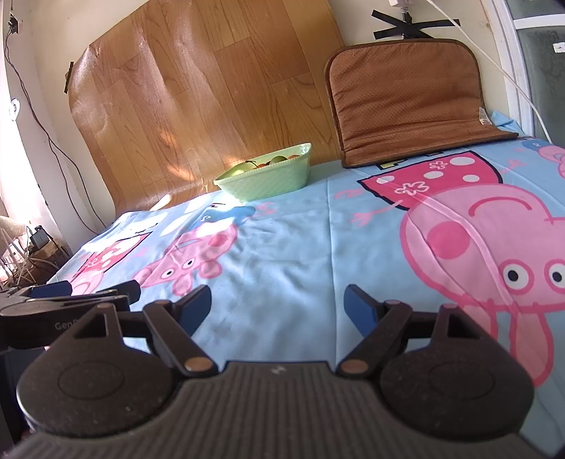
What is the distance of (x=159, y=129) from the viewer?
1.980 ft

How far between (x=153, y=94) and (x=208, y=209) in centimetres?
36.1

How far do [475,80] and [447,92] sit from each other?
0.100 metres

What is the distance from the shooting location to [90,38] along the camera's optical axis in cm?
47.5

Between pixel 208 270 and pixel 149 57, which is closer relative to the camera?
pixel 208 270

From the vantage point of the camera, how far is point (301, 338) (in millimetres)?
165

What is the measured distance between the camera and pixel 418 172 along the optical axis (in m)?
0.326

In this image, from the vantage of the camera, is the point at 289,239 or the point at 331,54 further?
the point at 331,54

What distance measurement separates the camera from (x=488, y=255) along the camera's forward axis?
0.508 feet

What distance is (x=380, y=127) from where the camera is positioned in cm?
51.0

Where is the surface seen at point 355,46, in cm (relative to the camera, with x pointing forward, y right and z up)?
(43.6, 16.5, 37.3)

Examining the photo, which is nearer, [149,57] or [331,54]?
[331,54]

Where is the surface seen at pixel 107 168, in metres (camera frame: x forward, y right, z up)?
(0.681, -0.518, 0.178)

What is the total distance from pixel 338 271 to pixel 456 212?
0.136 meters

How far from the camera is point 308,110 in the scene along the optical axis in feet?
1.770

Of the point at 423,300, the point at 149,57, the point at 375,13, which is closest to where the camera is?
the point at 423,300

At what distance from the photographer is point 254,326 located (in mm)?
189

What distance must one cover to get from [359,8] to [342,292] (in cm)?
57.7

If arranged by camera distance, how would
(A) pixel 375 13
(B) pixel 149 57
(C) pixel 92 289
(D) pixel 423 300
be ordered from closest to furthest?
(D) pixel 423 300
(C) pixel 92 289
(A) pixel 375 13
(B) pixel 149 57

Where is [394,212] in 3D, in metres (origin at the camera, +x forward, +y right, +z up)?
(0.258, 0.125, 0.015)

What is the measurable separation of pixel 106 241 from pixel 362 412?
27.22 inches

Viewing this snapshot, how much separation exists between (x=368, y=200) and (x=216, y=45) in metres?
0.468

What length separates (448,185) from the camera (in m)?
0.264
